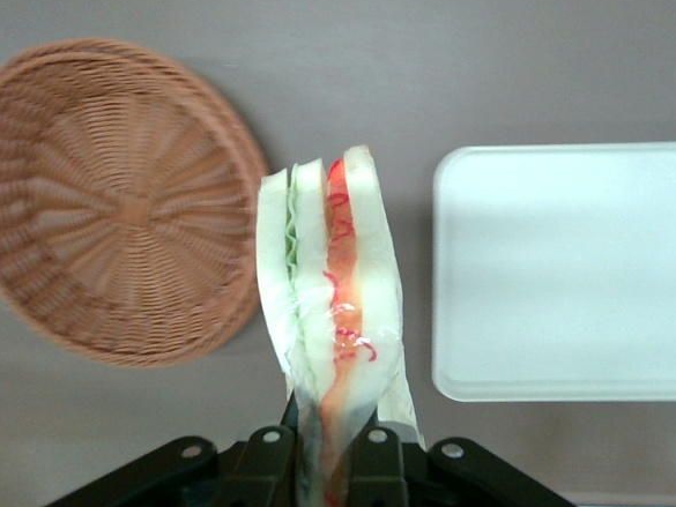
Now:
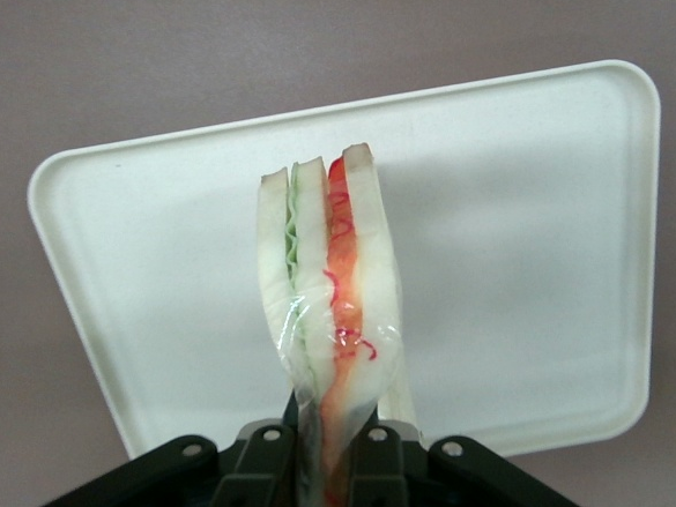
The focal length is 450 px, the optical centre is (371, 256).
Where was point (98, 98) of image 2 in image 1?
[495, 115]
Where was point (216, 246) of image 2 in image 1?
[537, 220]
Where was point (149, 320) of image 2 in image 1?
[476, 263]
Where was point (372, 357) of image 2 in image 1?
moved
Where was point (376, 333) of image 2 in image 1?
moved
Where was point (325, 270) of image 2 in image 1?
moved
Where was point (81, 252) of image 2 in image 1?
[449, 210]
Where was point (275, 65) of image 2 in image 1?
[612, 111]
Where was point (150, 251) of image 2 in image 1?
[494, 217]
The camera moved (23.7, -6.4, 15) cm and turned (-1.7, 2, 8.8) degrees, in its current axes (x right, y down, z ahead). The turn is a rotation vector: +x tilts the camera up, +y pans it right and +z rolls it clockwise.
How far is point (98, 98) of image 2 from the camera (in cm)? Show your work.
Same point in image 1: (495, 115)
Lens distortion: small
Corrected for the turn = (495, 115) rotated by (1.7, -2, -8.8) degrees = (455, 85)
Disparity in x = 455 − 98 = 357 px
Pixels from centre = 455 − 371 = 84 px
Depth = (focal length × move right − pixels from centre × move ahead) ÷ disparity = (450 × 23.7 − 84 × 15) ÷ 357 = (10665 − 1260) ÷ 357 = 9405 ÷ 357 = 26.3 cm
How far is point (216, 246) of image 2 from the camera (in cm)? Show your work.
Same point in image 1: (537, 220)
Lens distortion: small
Corrected for the turn = (537, 220) rotated by (1.7, -2, -8.8) degrees = (512, 183)
Disparity in x = 512 − 216 = 296 px
Pixels from centre = 512 − 371 = 141 px
Depth = (focal length × move right − pixels from centre × move ahead) ÷ disparity = (450 × 23.7 − 141 × 15) ÷ 296 = (10665 − 2115) ÷ 296 = 8550 ÷ 296 = 28.9 cm
